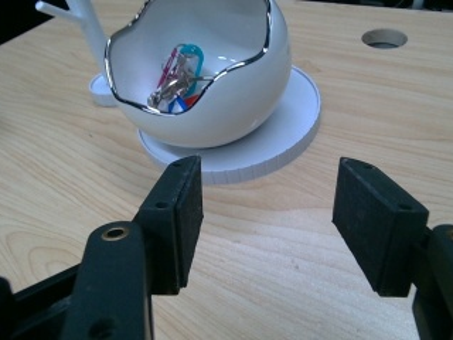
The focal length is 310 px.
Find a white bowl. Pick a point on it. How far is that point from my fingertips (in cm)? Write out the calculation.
Where the fingertips would meet: at (268, 187), depth ≈ 11.2 cm
White bowl: at (235, 27), depth ≈ 26.4 cm
Forward = object depth - fingertip depth = 26.4 - 11.2 = 15.2 cm
Right of the fingertips ≈ -1.6 cm
Down from the fingertips ≈ -12.9 cm
Distance = √(forward² + right² + down²) = √(15.2² + (-1.6)² + (-12.9)²) = 20.0 cm
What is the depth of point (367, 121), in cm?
26.6
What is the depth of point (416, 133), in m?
0.249
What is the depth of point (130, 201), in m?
0.240
